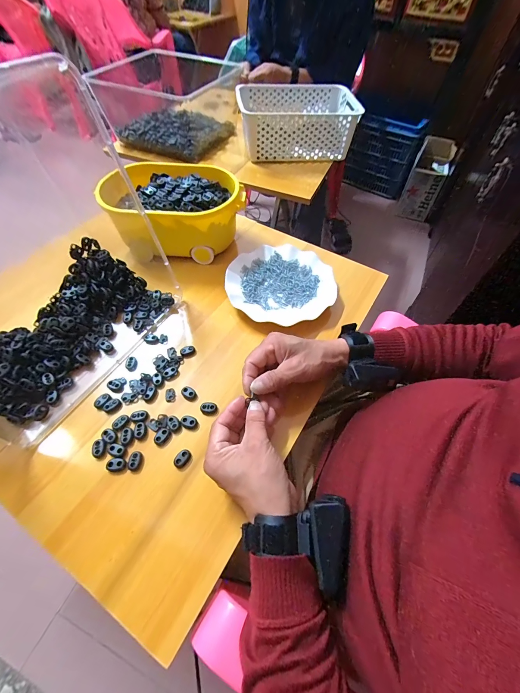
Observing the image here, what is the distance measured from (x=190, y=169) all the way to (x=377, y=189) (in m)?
1.559

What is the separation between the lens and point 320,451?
0.394m

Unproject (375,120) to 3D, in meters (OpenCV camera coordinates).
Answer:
(0.585, -1.139, 1.432)

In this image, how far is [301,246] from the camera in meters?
0.589

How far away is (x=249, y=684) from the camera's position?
21.6 centimetres

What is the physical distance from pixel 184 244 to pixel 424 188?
1.405 metres

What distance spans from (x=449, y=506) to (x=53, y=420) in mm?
442

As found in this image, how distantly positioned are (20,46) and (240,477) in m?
2.742

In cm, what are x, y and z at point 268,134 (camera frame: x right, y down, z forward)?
(2.3, -53.7, 73.0)

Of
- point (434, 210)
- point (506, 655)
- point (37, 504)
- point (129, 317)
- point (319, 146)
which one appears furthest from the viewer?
point (434, 210)

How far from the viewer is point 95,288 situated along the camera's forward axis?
46.4 cm

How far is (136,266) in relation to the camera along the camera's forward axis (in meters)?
0.561

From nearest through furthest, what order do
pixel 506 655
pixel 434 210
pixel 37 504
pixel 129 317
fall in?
pixel 506 655 < pixel 37 504 < pixel 129 317 < pixel 434 210

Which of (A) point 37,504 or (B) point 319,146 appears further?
(B) point 319,146

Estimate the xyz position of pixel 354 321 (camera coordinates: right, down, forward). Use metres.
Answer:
(0.179, -0.047, 0.531)

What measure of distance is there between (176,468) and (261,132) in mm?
786

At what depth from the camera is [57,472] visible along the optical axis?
343 mm

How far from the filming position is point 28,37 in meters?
1.682

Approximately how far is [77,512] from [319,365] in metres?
0.316

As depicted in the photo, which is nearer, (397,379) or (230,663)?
(230,663)

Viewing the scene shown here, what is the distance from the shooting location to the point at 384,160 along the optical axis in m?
1.574

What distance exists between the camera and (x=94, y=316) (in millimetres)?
454

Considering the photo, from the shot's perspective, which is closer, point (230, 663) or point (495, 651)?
point (495, 651)
